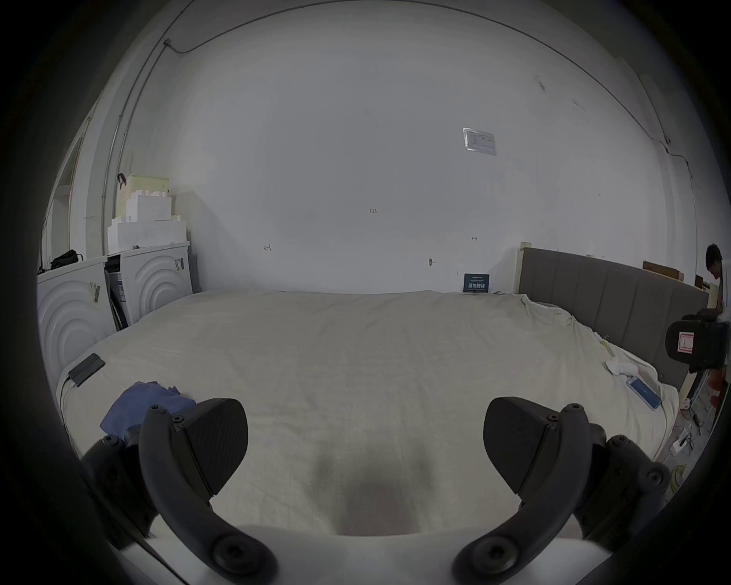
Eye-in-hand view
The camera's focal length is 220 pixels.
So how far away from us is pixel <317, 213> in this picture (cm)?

116.5 centimetres

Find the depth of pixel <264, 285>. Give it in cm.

128.1 centimetres

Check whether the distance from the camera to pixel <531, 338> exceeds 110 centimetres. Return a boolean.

False

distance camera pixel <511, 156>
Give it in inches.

39.6 inches

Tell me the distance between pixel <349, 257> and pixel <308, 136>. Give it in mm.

795 millimetres

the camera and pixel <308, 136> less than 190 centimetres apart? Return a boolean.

True

